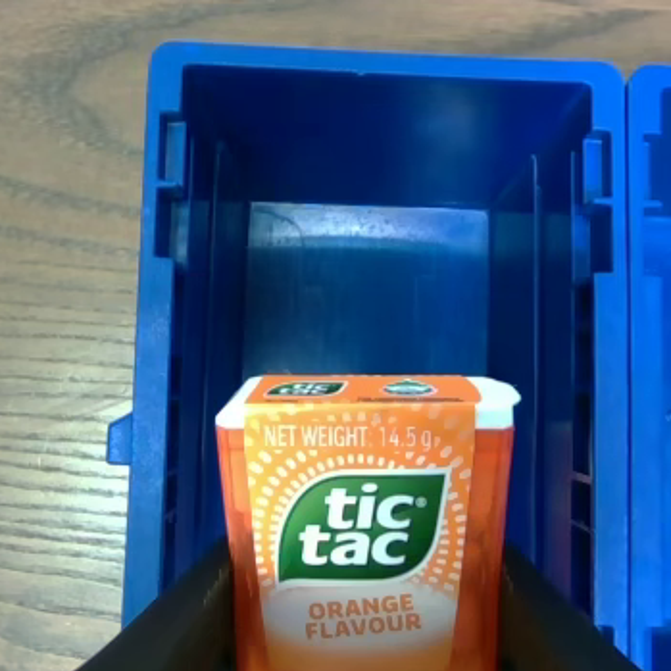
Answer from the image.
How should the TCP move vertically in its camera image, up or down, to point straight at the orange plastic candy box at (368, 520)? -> up
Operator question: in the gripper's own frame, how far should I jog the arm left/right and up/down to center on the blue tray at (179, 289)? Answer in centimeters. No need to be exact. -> left by 4, up by 3
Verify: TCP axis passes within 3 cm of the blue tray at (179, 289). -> Nope.
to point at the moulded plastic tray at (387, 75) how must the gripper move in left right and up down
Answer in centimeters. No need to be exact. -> right by 0, up by 7
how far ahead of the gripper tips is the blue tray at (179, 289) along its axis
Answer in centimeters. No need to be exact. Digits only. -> 5
